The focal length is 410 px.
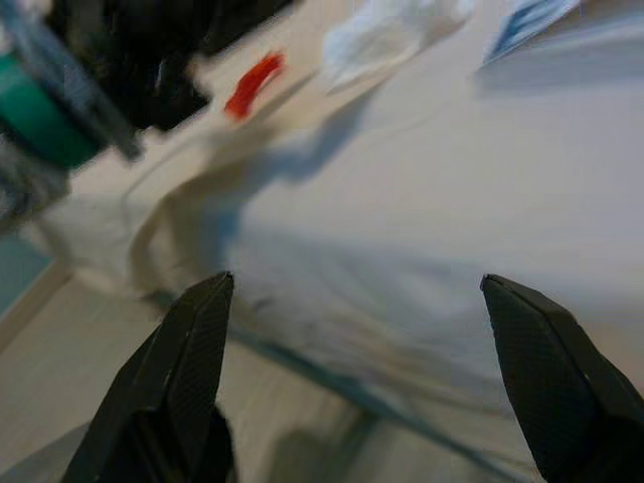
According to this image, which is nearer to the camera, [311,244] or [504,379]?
[504,379]

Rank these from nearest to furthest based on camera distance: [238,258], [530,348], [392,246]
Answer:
1. [530,348]
2. [392,246]
3. [238,258]

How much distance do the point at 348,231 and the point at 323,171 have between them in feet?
0.134

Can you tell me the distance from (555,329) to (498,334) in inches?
0.85

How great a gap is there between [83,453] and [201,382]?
0.89 inches

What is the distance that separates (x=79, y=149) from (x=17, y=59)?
3.8cm

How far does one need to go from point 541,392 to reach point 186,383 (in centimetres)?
6.9

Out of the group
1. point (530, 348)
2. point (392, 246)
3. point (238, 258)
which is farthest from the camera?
point (238, 258)

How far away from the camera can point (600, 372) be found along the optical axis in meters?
0.071

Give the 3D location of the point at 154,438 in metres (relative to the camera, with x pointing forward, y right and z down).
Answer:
(0.066, -0.027, 0.033)

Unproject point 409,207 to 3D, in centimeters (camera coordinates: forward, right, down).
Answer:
(16.6, 3.6, -1.2)

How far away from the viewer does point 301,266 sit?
0.223 metres

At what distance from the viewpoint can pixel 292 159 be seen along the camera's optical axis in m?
0.221

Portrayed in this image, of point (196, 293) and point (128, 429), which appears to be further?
point (196, 293)

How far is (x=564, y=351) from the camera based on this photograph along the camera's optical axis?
0.250ft

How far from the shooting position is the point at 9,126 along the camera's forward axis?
0.160 metres

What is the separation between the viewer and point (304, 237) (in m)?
0.204

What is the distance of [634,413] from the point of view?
0.065 meters

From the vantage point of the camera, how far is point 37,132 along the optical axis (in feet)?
0.535

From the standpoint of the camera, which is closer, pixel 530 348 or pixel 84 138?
pixel 530 348

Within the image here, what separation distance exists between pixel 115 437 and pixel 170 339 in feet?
0.062

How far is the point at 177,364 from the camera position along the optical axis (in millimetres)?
71

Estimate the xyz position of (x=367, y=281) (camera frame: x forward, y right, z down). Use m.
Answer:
(0.190, 0.022, 0.021)
